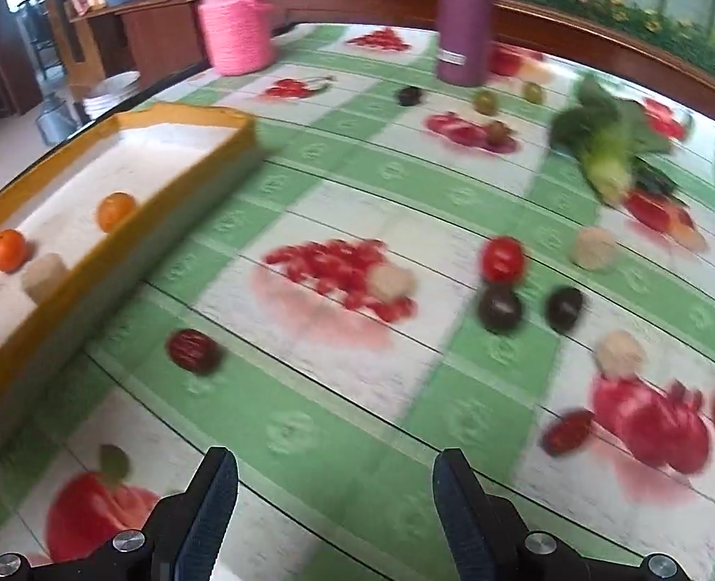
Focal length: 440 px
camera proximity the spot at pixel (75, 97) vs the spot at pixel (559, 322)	spot at pixel (559, 322)
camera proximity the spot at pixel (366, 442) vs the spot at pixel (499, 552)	spot at pixel (499, 552)
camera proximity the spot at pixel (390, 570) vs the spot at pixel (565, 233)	spot at pixel (390, 570)
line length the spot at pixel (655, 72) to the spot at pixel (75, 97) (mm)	2649
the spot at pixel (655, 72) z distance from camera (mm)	832
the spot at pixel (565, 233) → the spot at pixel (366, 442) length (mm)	202
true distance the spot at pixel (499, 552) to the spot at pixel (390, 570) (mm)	100
